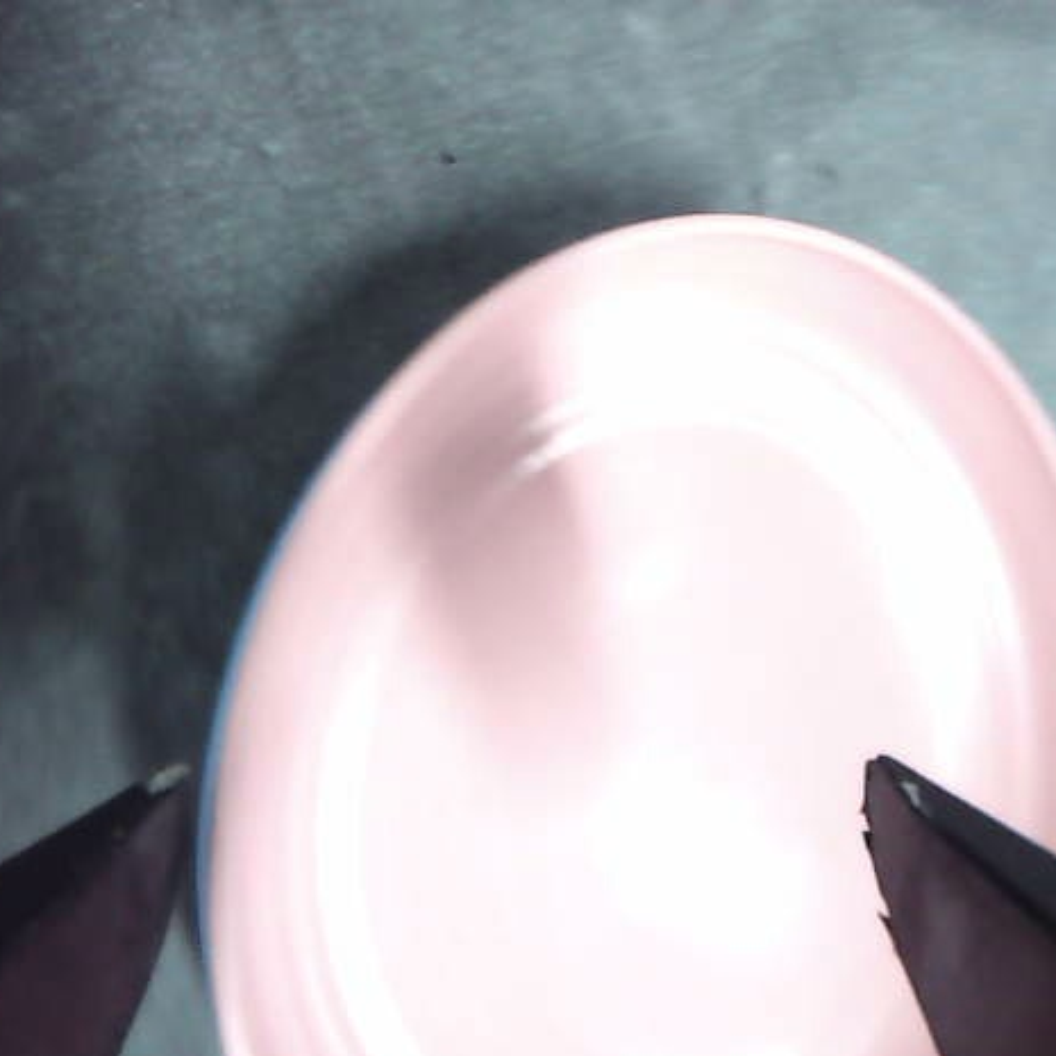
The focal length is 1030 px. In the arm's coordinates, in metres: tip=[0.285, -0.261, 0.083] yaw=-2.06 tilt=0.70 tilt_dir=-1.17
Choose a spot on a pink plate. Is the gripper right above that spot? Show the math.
Pink plate: pixel (693, 659)
Where the gripper would land: (387, 773)
Error right in the image: about 0.064 m
Error up in the image: about 0.020 m
Image right, in the arm's axes = (cos(yaw), sin(yaw)) = (cos(-2.06), sin(-2.06)) = (-0.470, -0.883)
Image up, in the arm's axes = (-sin(yaw), cos(yaw)) = (0.883, -0.470)
Move = error right * image right + error up * image up = 0.064 * (-0.470, -0.883) + 0.020 * (0.883, -0.470) = (-0.012, -0.066) m
Target = tip + move = (0.285, -0.261) + (-0.012, -0.066) = (0.273, -0.327) m
Length of the move = sqrt((-0.012)^2 + (-0.066)^2) = 0.067 m
Lined up (within 0.02 m)? 0.067 >= 0.02, so no
